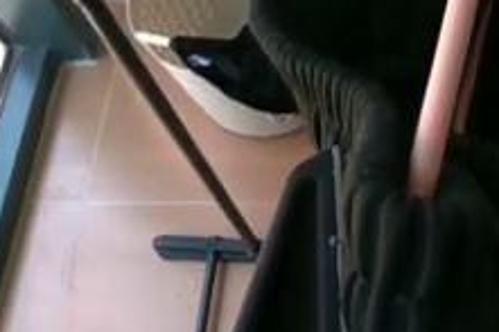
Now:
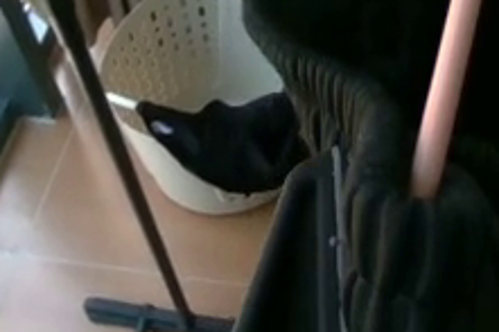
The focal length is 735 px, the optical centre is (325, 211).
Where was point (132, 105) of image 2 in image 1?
[164, 41]
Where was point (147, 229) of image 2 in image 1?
[200, 169]
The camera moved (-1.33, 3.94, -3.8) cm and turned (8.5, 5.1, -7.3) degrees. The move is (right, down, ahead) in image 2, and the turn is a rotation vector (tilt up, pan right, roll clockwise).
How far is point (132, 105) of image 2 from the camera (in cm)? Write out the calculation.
In image 1: (164, 41)
Lens distortion: small
Corrected for the turn = (164, 41) rotated by (-8.5, -5.1, 7.3) degrees = (115, 127)
Parallax in y = 127 − 105 = 22 px
Pixels from centre = 127 − 211 = -84 px
Depth = (focal length × move down − pixels from centre × move ahead) / parallax = (735 × 3.94 − (-84) × (-3.8)) / 22 = (2895.9 − 319.2) / 22 = 2576.7 / 22 = 117.1 cm
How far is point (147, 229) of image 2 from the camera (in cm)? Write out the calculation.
In image 1: (200, 169)
Lens distortion: small
Corrected for the turn = (200, 169) rotated by (-8.5, -5.1, 7.3) degrees = (131, 258)
Parallax in y = 258 − 229 = 29 px
Pixels from centre = 258 − 211 = 47 px
Depth = (focal length × move down − pixels from centre × move ahead) / parallax = (735 × 3.94 − 47 × (-3.8)) / 29 = (2895.9 − (-178.6)) / 29 = 3074.5 / 29 = 106.0 cm
